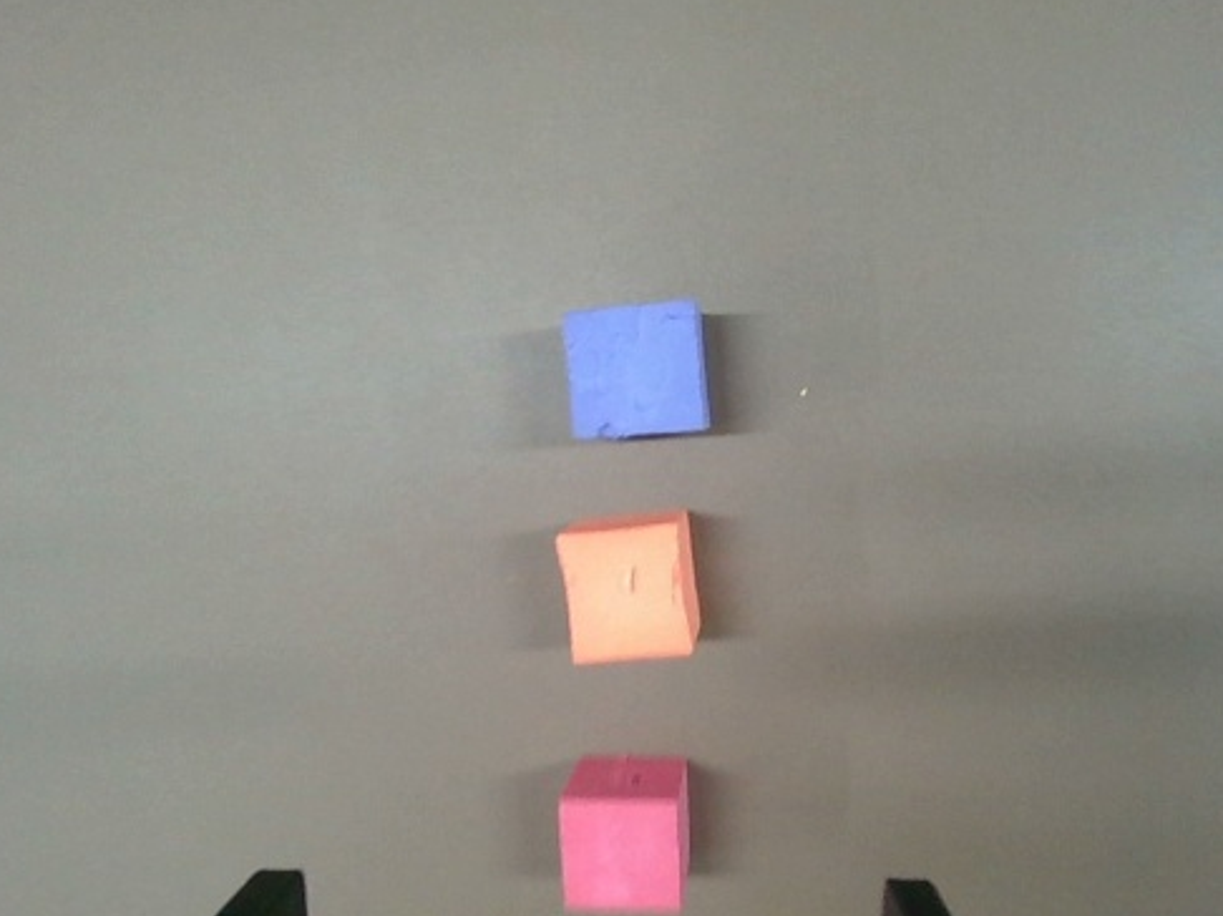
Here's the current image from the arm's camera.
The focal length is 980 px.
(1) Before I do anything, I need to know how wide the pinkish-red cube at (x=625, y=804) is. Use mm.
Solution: 65 millimeters
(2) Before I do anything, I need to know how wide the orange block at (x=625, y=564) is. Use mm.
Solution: 61 millimeters
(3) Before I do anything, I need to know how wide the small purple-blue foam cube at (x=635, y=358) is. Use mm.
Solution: 61 millimeters
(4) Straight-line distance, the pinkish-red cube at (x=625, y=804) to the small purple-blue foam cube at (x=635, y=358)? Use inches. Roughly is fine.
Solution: 9 inches
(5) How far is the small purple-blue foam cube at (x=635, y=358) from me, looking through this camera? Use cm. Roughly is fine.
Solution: 45 centimeters
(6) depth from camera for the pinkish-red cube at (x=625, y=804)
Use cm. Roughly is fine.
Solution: 49 centimeters
